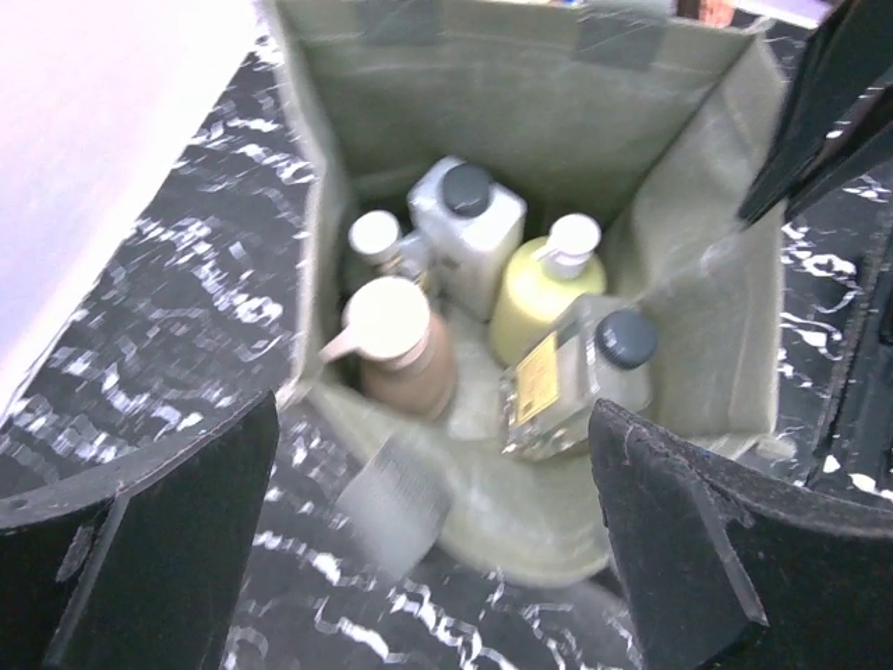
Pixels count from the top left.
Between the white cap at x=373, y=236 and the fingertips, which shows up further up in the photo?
The white cap at x=373, y=236.
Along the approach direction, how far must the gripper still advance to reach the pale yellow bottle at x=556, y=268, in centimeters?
20.1 cm.
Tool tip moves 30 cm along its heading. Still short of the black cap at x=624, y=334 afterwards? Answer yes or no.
No.
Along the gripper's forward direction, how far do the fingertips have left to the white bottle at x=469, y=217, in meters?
0.222 m.
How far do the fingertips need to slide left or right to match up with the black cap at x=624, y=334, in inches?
Right: 4.5 in.
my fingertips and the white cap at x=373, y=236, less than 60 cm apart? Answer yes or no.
Yes.
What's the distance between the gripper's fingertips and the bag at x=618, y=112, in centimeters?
25.9 cm.
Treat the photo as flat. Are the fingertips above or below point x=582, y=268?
Below.
